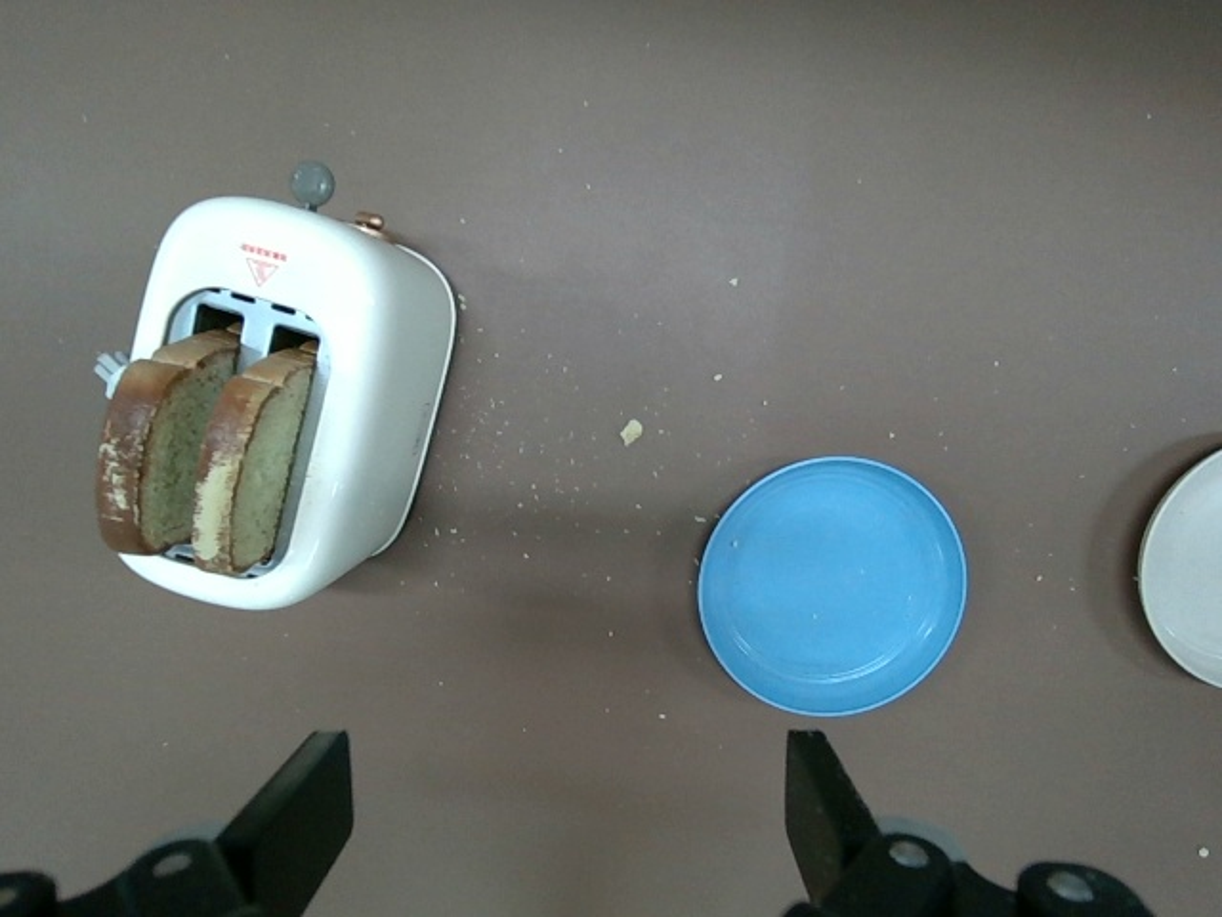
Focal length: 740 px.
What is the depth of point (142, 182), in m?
0.53
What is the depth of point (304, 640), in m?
0.57
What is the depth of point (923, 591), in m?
0.55
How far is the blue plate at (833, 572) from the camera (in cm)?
54.0
